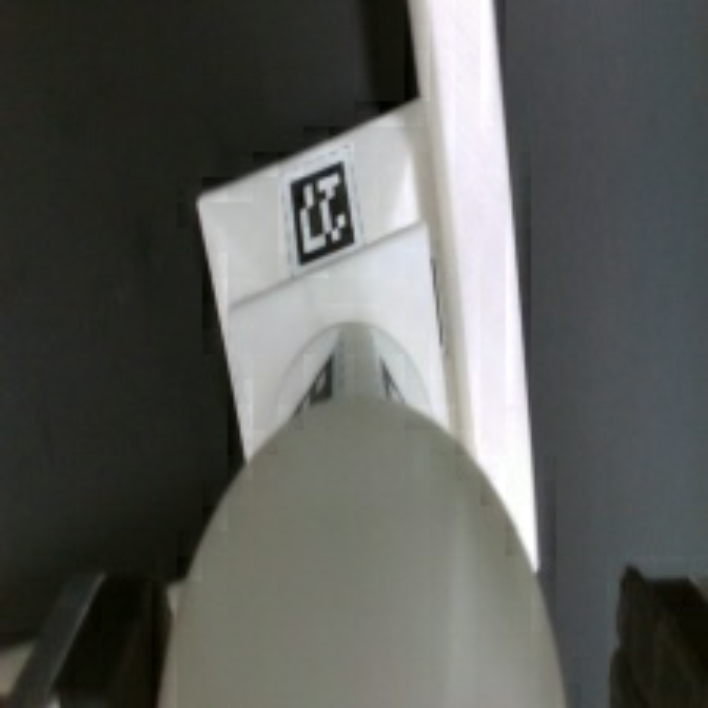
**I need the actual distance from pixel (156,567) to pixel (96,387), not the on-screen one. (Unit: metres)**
0.048 m

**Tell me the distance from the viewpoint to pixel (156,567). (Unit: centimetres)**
20.9 cm

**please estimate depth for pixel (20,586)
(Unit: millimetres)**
205 mm

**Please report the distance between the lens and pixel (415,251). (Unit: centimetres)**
13.5 cm

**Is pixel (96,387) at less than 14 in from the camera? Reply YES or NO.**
YES

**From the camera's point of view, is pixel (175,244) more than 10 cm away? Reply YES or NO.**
YES

